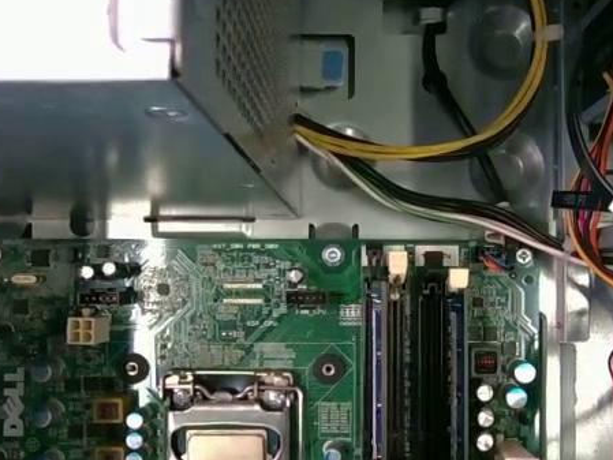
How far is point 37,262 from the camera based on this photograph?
0.215 meters

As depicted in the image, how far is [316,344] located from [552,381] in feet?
0.305

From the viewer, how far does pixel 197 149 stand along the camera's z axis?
0.104m

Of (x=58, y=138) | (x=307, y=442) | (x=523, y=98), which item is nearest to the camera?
(x=58, y=138)

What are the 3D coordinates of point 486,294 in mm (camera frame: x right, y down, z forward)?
(68, 24, 198)

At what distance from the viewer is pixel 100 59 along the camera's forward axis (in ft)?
0.228

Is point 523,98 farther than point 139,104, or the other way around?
point 523,98

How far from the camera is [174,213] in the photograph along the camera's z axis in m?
0.210

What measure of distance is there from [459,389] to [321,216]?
0.277ft

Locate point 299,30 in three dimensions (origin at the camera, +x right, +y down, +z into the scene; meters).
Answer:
(-0.002, -0.077, 0.216)

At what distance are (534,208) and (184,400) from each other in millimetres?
152

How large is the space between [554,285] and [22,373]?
0.208 metres

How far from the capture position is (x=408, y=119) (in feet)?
0.713

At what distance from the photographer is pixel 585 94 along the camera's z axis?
0.637 ft

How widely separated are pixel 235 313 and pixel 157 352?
0.033 metres

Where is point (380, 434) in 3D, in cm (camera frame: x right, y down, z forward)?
(2.7, 7.5, 19.2)

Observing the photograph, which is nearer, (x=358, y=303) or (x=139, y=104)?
(x=139, y=104)

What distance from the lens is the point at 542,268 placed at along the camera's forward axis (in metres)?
0.202

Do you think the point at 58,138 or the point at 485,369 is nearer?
the point at 58,138

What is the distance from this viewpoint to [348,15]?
22.5 cm

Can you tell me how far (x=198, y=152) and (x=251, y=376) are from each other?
4.65 inches

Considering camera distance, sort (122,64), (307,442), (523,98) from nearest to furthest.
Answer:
1. (122,64)
2. (523,98)
3. (307,442)

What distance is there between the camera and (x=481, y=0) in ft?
0.718
